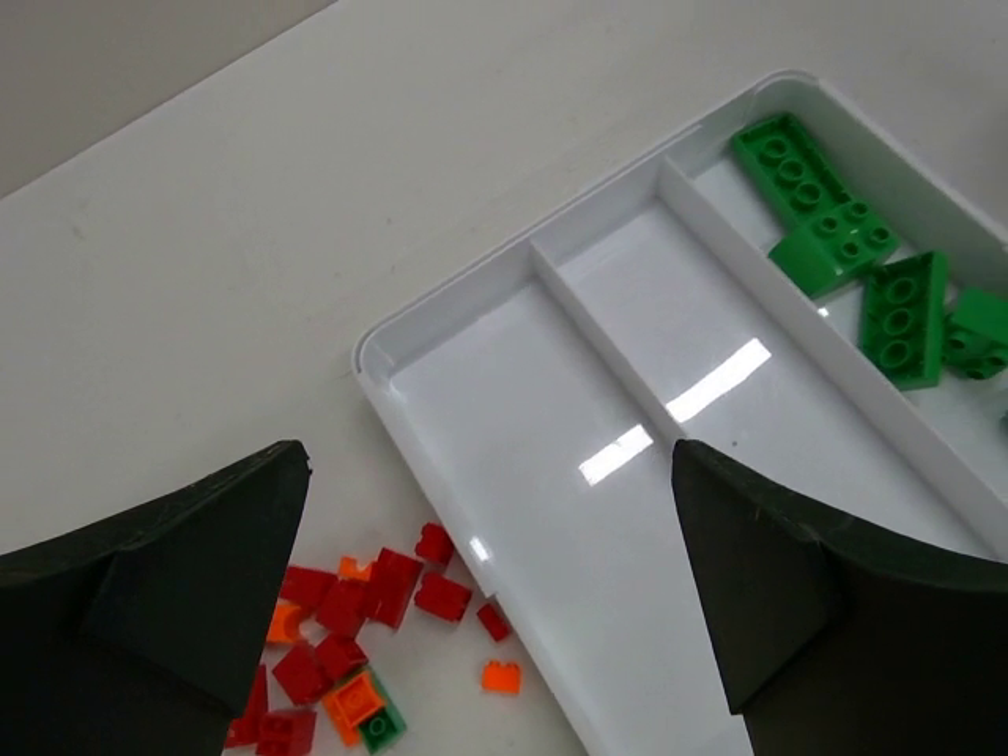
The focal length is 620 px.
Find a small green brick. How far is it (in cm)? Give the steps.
Location: (838, 244)
Edges: (812, 217), (854, 278)
Span in pixels = sqrt((854 - 812)^2 + (278 - 217)^2) = 74 px
Real span ≈ 3.5 cm
Depth = focal length * real span / span in pixels = 620 * 3.5 / 74 = 29.3 cm
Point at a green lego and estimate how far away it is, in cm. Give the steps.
Location: (904, 292)
Edges: (862, 316), (941, 321)
Span in pixels = sqrt((941 - 862)^2 + (321 - 316)^2) = 79 px
Real span ≈ 3.5 cm
Depth = focal length * real span / span in pixels = 620 * 3.5 / 79 = 27.5 cm
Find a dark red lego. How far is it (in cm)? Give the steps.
Location: (443, 597)
Edges: (420, 586), (465, 608)
Span in pixels = sqrt((465 - 420)^2 + (608 - 586)^2) = 50 px
Real span ≈ 2.2 cm
Depth = focal length * real span / span in pixels = 620 * 2.2 / 50 = 27.3 cm
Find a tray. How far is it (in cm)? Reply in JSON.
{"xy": [635, 323], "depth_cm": 31.2}
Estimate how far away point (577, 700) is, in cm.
25.6
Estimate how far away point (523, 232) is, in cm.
29.7
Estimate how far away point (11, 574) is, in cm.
7.3
